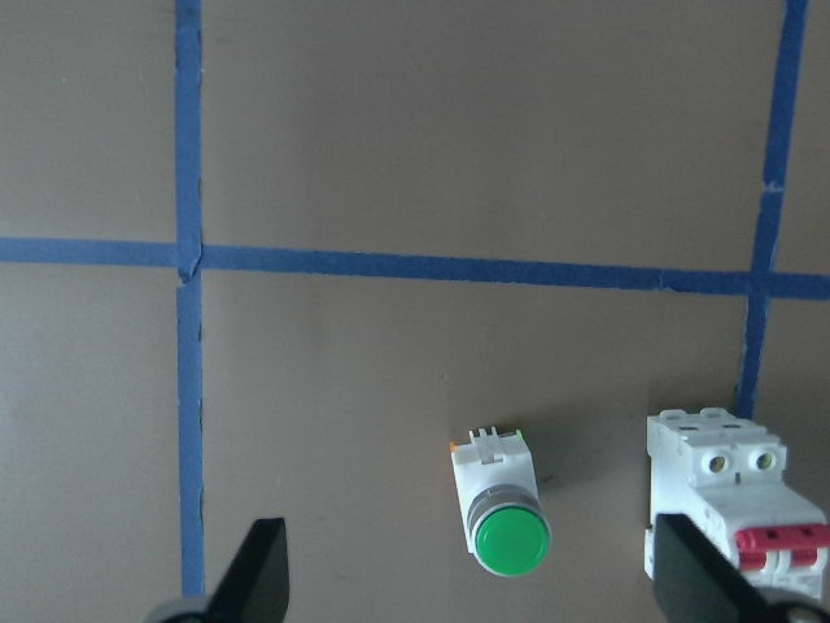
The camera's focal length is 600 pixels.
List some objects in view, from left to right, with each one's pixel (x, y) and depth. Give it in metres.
- white circuit breaker: [506, 528]; 0.198 m
- green push button: [511, 541]; 0.199 m
- white circuit breaker: [715, 467]; 0.219 m

